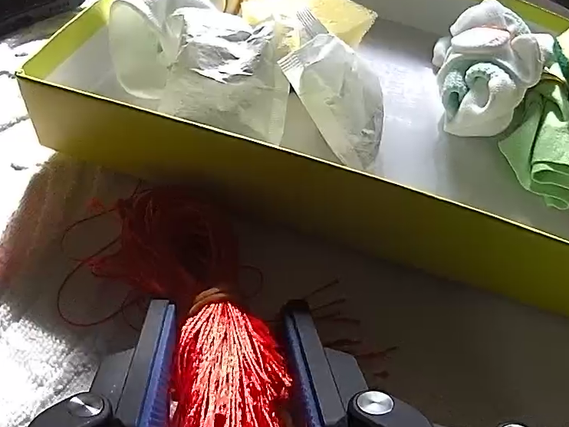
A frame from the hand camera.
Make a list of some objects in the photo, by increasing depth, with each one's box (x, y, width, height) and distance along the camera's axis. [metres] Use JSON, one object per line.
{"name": "clear plastic packet", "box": [279, 8, 105, 161], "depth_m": 0.133}
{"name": "clear plastic packet", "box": [157, 8, 133, 136], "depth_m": 0.154}

